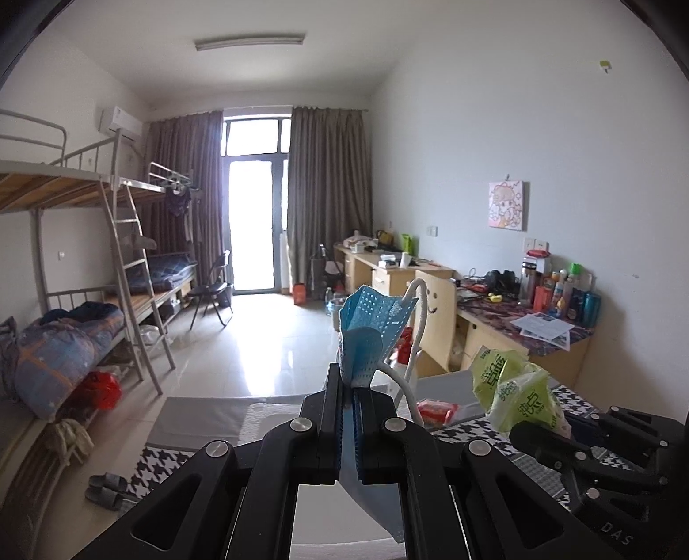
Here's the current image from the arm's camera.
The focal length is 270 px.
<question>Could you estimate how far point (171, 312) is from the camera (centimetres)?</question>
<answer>Roughly 261.1 centimetres.</answer>
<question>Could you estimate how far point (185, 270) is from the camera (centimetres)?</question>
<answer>Roughly 292.2 centimetres.</answer>
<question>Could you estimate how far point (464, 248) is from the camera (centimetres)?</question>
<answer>Roughly 187.6 centimetres.</answer>
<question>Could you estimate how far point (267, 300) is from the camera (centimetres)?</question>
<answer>Roughly 359.1 centimetres.</answer>
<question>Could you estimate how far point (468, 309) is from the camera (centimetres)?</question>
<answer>Roughly 107.9 centimetres.</answer>
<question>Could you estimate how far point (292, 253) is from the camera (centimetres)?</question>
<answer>Roughly 367.4 centimetres.</answer>
